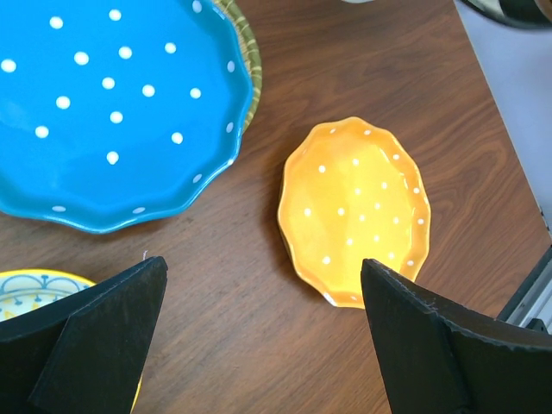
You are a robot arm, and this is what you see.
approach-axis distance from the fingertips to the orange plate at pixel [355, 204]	158 mm
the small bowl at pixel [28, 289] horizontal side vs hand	left
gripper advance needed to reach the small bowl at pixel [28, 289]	15 mm
